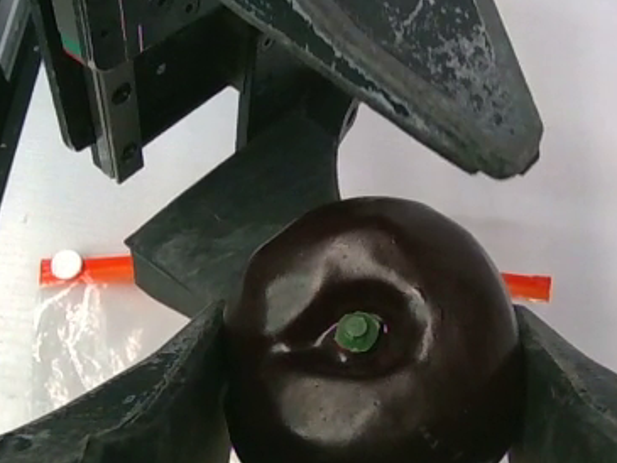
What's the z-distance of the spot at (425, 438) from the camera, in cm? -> 10.4 cm
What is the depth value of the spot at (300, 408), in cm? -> 11.0 cm
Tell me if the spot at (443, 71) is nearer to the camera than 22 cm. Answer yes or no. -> yes
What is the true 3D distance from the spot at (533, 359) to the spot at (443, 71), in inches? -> 2.1 in
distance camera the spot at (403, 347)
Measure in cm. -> 10.9 cm
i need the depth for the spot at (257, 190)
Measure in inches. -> 7.7 in
